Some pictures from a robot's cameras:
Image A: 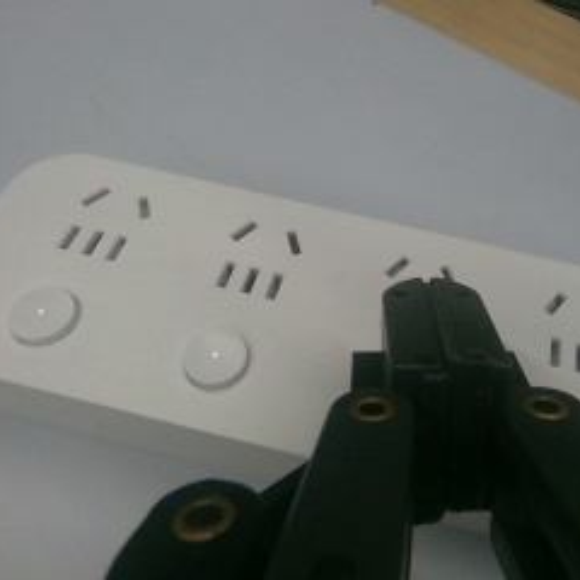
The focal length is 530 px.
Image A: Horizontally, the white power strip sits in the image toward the left.
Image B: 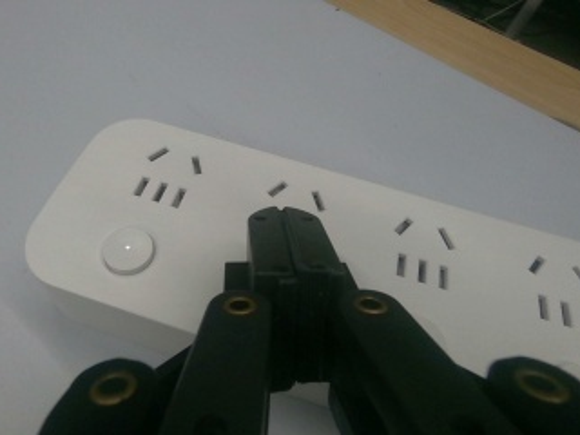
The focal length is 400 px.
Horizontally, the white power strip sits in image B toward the right.
